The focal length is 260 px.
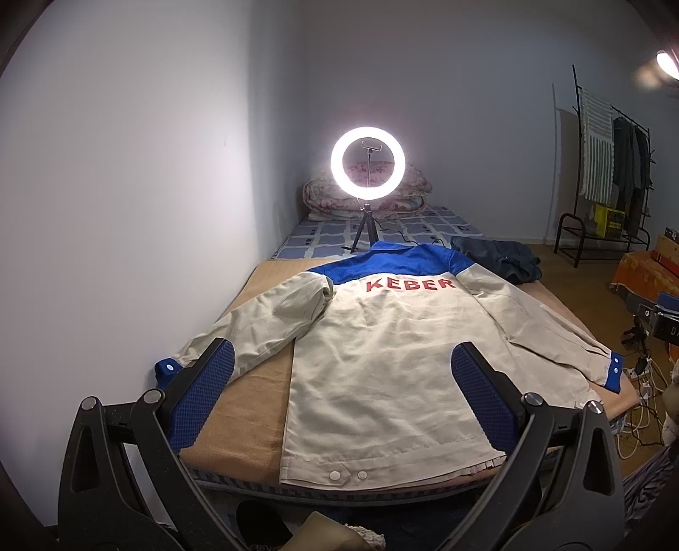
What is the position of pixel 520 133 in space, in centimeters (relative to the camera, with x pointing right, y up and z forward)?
(151.0, 112.4, 158.4)

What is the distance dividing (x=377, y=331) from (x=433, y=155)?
163.0cm

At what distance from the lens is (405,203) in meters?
1.399

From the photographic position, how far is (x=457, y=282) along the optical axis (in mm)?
700

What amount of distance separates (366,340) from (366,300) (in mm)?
149

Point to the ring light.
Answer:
[367,163]

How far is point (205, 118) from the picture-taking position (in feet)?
1.639

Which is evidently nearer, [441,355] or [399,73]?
[441,355]

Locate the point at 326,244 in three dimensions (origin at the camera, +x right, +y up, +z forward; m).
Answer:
(-0.055, 0.096, 1.077)

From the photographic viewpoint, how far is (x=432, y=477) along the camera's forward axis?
0.785 ft

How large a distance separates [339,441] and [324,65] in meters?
2.019

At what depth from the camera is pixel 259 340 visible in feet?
1.685

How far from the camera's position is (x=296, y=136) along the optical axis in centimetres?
137.2

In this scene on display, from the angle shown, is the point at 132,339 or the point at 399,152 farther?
the point at 399,152

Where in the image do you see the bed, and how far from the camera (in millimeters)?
[251,407], 363 millimeters

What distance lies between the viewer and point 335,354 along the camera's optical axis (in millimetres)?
482

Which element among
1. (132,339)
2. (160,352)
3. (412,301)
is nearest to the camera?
(132,339)

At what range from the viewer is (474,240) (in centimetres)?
80.7

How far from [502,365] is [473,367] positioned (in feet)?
1.394
